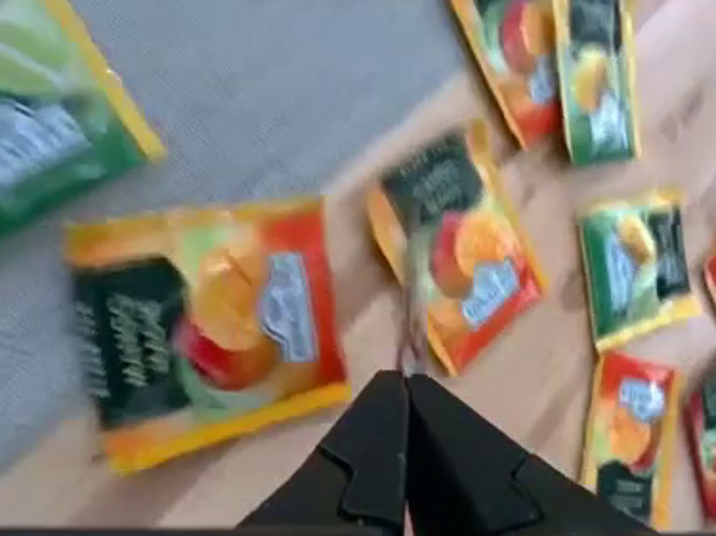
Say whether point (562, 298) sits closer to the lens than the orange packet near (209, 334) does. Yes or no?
no
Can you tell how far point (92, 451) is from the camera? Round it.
16 cm
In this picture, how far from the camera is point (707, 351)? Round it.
32 cm
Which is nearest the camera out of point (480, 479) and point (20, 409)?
point (480, 479)
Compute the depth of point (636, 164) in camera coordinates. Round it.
29 cm
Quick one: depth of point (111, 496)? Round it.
16 cm
